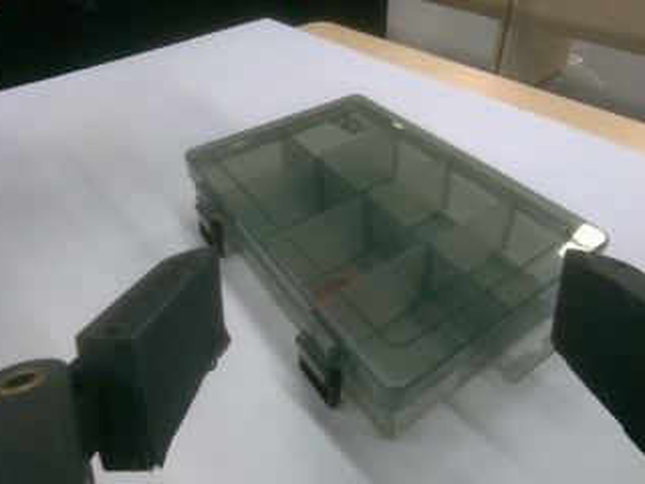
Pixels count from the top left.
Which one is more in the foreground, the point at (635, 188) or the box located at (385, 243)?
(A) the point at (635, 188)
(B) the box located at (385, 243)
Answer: B
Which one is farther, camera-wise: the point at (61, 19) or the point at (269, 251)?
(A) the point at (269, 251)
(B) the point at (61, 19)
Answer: B
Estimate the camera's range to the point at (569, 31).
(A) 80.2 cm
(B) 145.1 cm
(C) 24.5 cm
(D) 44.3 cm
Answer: B
